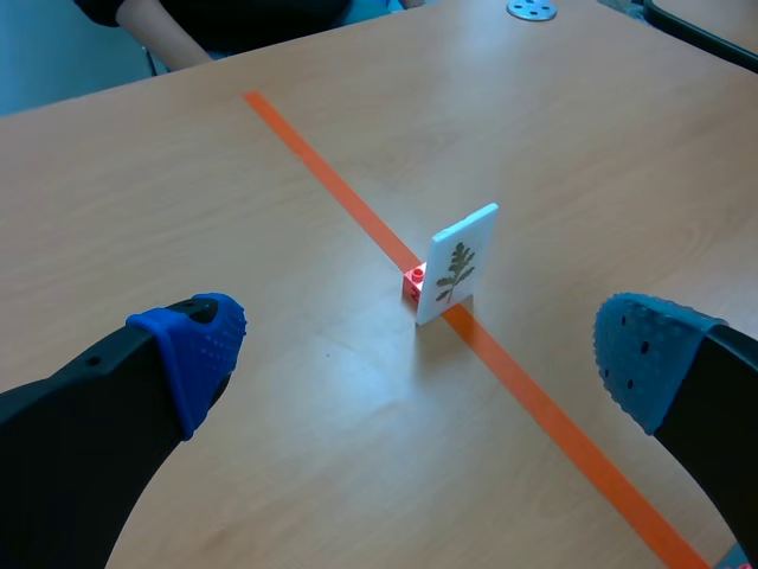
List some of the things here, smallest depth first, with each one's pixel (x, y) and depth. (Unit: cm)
- orange tape strip: [582, 451], 30.0 cm
- white card with leaf: [455, 261], 32.2 cm
- red toy brick: [412, 285], 35.8 cm

